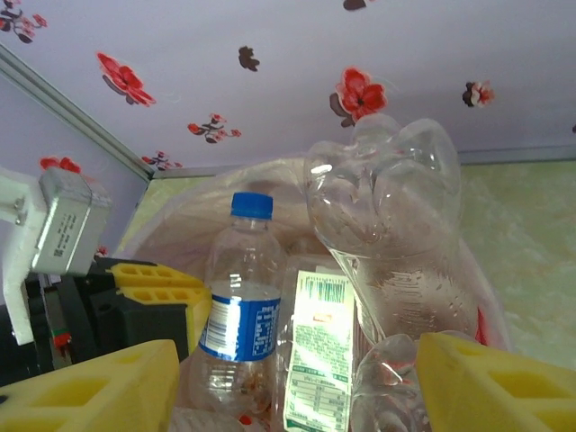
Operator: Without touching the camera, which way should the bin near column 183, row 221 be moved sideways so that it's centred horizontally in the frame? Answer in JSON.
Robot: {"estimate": "right"}
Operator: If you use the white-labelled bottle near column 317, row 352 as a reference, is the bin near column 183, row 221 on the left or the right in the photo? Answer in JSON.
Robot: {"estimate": "left"}
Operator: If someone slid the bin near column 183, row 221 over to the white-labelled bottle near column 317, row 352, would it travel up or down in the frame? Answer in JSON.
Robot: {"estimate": "down"}
